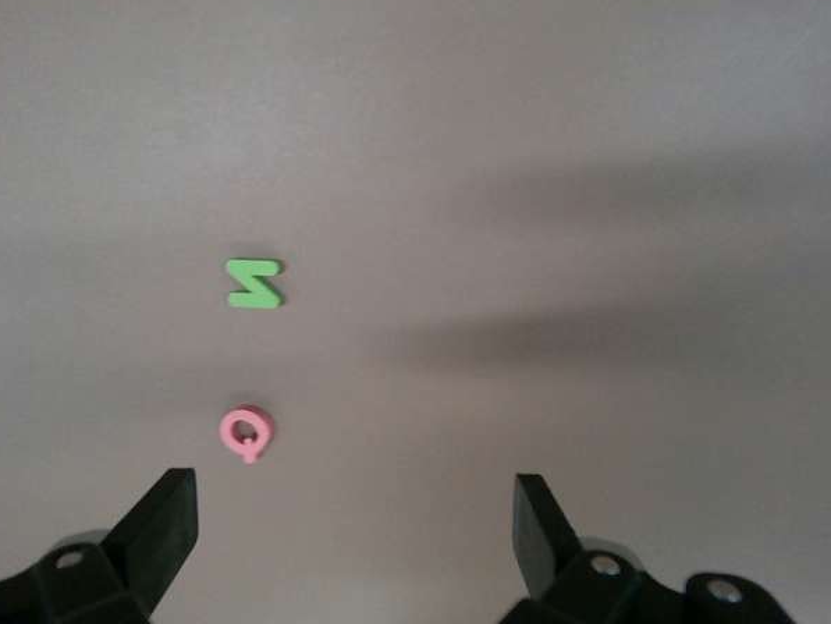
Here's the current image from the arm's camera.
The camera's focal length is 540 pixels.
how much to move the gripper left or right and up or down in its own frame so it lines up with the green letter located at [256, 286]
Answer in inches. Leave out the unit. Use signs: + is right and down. (-2.8, -2.1)
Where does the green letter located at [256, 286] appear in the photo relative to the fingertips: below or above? above
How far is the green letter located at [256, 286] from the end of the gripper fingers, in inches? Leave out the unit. 7.4
